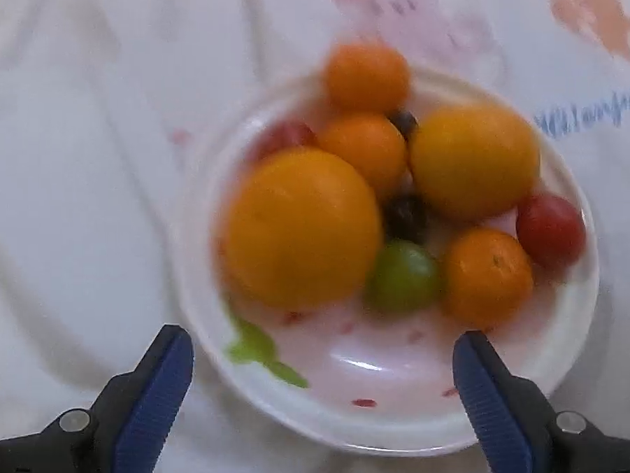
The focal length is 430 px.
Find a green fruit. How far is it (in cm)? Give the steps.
Pixel: (403, 276)
Edges: (392, 315), (420, 246)
Apparent size = sqrt((420 - 392)^2 + (315 - 246)^2) = 74 px
Physical size: about 3.2 cm
Depth = focal length * physical size / apparent size = 430 * 3.2 / 74 = 18.6 cm
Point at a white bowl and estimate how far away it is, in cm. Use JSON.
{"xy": [389, 418], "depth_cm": 15.3}
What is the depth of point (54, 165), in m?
0.192
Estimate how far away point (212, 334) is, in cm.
15.9
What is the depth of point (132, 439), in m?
0.072
